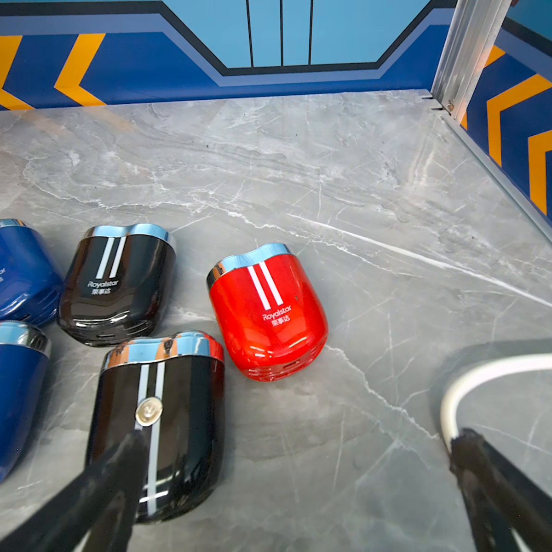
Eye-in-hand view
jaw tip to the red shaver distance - 7 centimeters.
